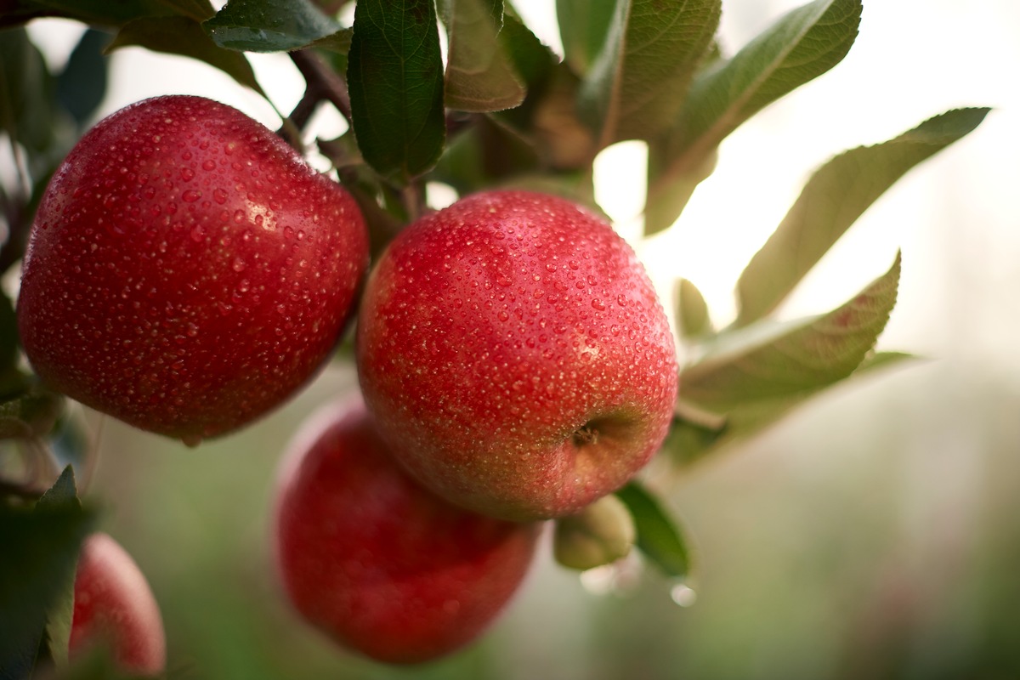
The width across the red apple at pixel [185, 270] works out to 70 millimeters.
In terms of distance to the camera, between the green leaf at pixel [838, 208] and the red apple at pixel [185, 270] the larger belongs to the green leaf.
